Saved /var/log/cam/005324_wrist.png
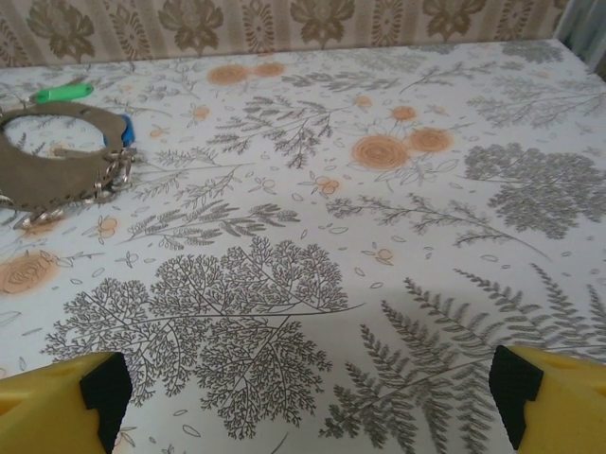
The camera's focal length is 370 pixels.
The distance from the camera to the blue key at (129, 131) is 0.299 meters.
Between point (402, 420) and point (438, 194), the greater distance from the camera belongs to point (438, 194).
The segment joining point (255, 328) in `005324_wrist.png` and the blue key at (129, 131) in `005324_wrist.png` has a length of 0.207 meters.
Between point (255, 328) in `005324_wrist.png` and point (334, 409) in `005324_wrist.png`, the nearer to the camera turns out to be point (334, 409) in `005324_wrist.png`.
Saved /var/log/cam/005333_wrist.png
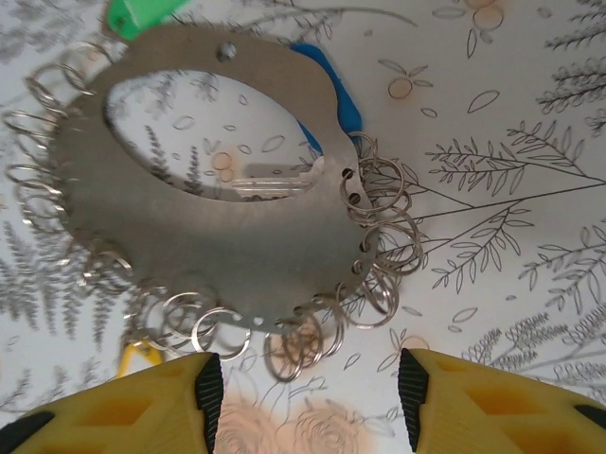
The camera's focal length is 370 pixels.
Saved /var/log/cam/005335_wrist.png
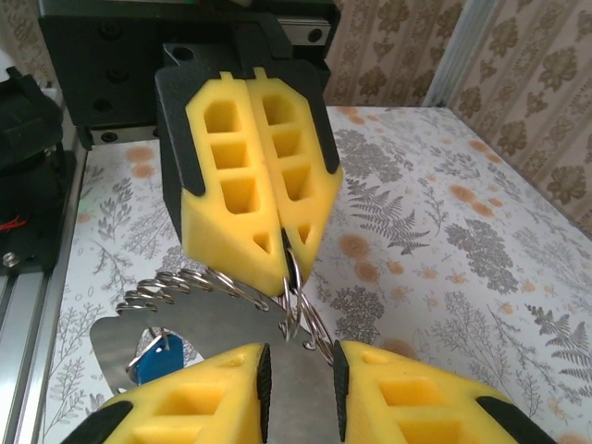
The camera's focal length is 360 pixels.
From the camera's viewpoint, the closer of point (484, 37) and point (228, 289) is point (228, 289).
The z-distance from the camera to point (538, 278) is 0.467 meters.
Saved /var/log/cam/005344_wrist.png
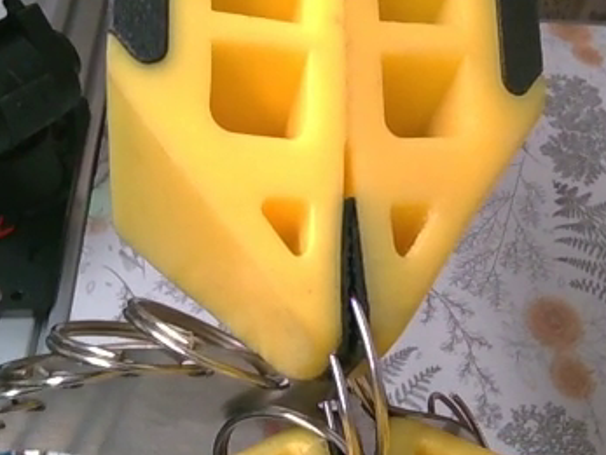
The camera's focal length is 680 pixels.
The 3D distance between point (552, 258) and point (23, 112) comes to 0.371 meters.
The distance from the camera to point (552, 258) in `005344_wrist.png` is 0.498 meters.
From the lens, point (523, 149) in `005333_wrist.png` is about 0.127 meters away.
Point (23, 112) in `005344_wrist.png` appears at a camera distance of 0.395 meters.
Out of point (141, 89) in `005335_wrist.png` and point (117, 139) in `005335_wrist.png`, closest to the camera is point (141, 89) in `005335_wrist.png`.
